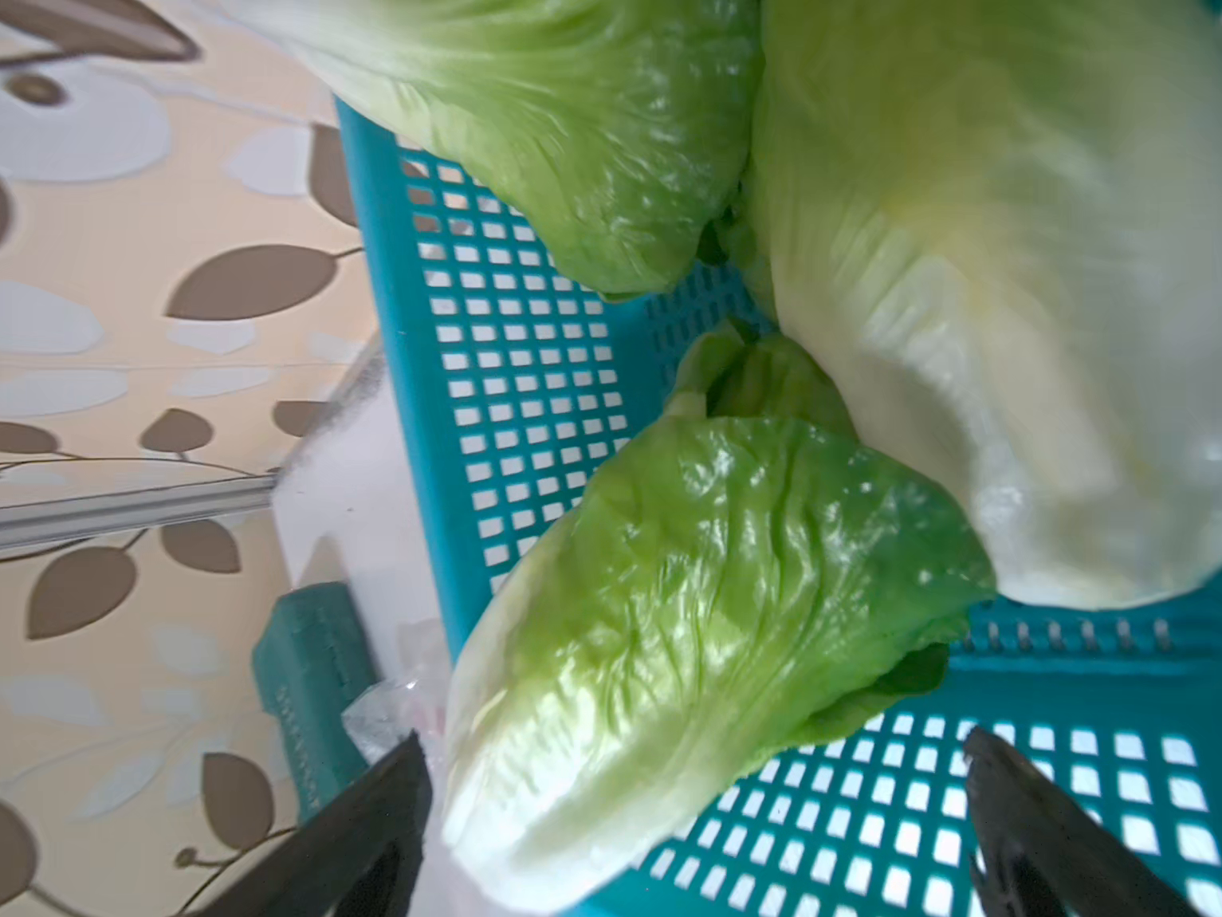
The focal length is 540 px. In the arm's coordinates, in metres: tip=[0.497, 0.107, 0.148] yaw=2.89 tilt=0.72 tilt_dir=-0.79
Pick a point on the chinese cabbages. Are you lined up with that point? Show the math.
Chinese cabbages: pixel (699, 614)
Going straight down, the gripper lands at: (753, 717)
Gap right in the picture ≈ -0.008 m
Gap up in the picture ≈ 0.021 m
Picture right, in the arm's axes = (cos(yaw), sin(yaw)) = (cos(2.89), sin(2.89)) = (-0.969, 0.249)
Picture up, in the arm's axes = (-sin(yaw), cos(yaw)) = (-0.249, -0.969)
Move = gap right · picture right + gap up · picture up = -0.008 · (-0.969, 0.249) + 0.021 · (-0.249, -0.969) = (0.003, -0.022) m
Target = tip + move = (0.497, 0.107) + (0.003, -0.022) = (0.500, 0.085) m
Distance to move = √(0.003² + (-0.022)²) = 0.022 m
Lined up (within 0.02 m)? 0.022 ≥ 0.02, so no
